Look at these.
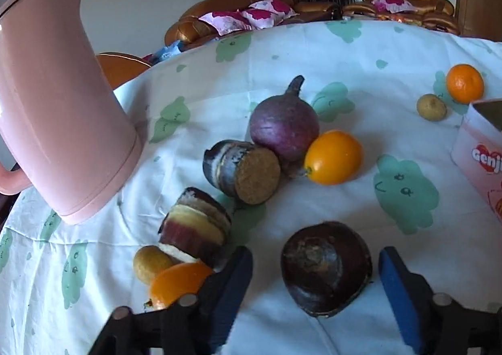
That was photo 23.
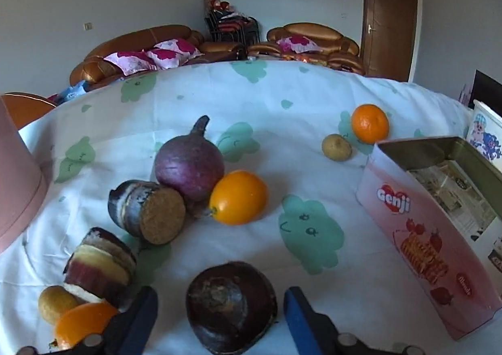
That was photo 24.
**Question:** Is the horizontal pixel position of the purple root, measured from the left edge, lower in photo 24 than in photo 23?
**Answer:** Yes

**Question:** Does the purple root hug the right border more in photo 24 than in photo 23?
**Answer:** No

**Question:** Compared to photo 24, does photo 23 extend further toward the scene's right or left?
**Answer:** Left

